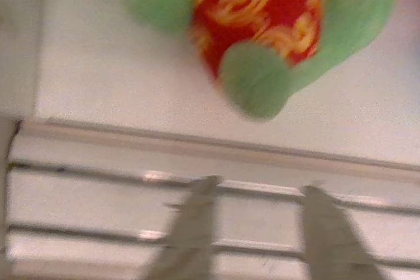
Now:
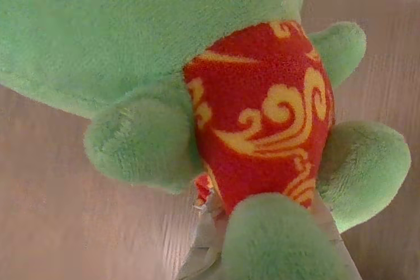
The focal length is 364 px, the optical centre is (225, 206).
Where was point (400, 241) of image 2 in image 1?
out of view
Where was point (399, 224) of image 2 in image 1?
out of view
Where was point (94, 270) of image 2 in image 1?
out of view
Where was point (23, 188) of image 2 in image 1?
out of view
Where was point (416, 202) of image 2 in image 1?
out of view
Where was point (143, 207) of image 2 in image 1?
out of view
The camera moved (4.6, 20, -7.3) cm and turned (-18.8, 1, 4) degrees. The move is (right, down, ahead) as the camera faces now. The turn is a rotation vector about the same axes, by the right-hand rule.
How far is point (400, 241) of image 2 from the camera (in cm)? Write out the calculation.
Same point in image 1: out of view, so can't triangulate
Depth: about 61.8 cm
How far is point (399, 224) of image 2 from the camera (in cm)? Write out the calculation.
Same point in image 1: out of view, so can't triangulate
Depth: about 60.3 cm
